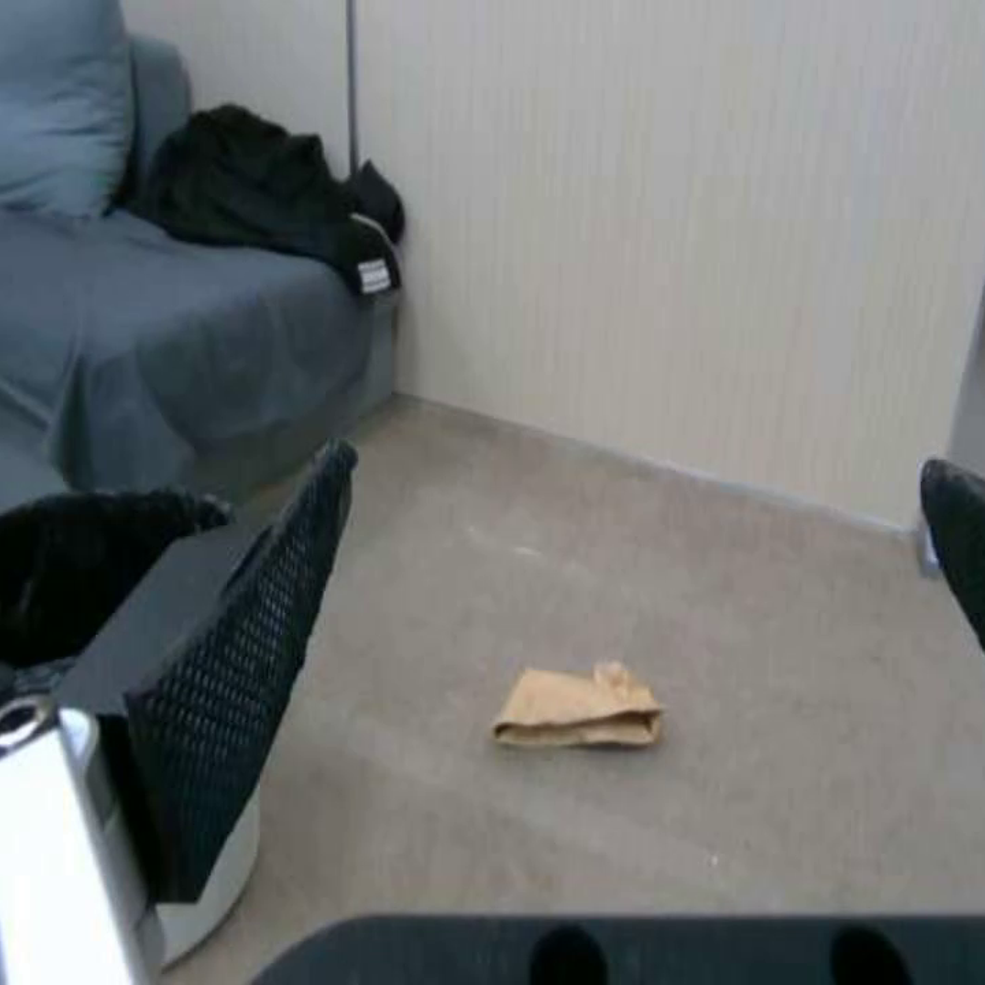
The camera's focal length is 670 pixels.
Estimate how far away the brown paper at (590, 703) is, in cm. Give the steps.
Real span ≈ 18.7 cm
Endpoints: (505, 705), (658, 703)
Span in the image = √((658 − 505)² + (705 − 703)²) = 153 px
Distance from the camera = focal length × real span ÷ span in the image = 670 × 18.7 ÷ 153 = 81.9 cm
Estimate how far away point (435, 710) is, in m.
0.86
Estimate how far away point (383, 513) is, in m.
1.22
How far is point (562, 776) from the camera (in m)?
0.80
